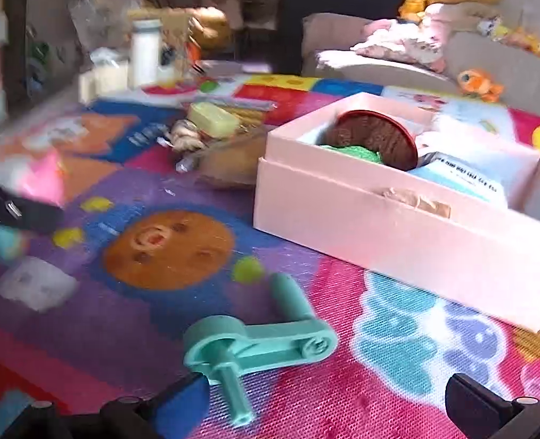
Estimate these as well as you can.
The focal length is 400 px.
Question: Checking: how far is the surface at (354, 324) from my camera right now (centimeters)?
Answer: 20.2 centimeters

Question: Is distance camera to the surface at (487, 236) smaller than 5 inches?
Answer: no

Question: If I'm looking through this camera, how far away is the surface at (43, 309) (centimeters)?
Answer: 19.2 centimeters

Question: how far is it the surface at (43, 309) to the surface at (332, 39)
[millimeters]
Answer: 2210 millimeters

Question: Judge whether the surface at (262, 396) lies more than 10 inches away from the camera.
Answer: no

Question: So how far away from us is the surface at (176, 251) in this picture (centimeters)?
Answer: 24.5 centimeters

